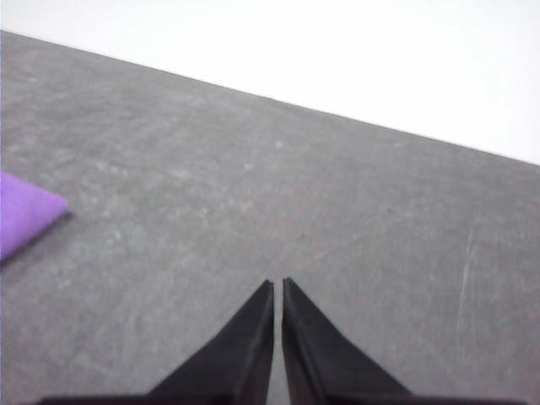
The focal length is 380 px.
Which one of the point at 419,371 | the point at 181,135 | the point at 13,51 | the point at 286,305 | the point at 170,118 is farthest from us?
the point at 13,51

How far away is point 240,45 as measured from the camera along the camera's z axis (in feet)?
2.277

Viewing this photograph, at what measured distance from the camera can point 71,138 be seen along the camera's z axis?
0.481 meters

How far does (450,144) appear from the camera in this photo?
26.41 inches

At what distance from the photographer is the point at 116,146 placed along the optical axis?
0.482 metres

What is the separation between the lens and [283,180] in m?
0.476

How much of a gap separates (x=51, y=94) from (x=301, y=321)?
0.629 m

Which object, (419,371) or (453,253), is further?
(453,253)

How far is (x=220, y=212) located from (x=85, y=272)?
14.0 centimetres

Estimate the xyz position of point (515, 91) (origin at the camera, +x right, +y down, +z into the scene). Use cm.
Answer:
(37.5, -17.3, 60.3)

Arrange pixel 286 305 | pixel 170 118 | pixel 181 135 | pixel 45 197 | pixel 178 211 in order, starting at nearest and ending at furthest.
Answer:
pixel 286 305
pixel 45 197
pixel 178 211
pixel 181 135
pixel 170 118

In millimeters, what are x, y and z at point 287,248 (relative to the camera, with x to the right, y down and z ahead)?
(10, 46, 371)

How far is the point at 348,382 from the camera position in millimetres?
70

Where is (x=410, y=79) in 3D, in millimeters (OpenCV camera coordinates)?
(222, -203, 640)

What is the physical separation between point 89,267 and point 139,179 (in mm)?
142

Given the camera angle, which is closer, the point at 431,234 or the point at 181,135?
the point at 431,234

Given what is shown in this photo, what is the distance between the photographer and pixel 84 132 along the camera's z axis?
49.9 cm

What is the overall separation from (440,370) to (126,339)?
22.6 cm

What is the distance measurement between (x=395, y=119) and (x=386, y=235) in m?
0.334

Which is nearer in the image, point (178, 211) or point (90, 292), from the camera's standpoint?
point (90, 292)

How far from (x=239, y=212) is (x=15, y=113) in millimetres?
352

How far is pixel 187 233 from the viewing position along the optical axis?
1.198ft

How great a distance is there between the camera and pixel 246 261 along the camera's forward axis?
0.346m
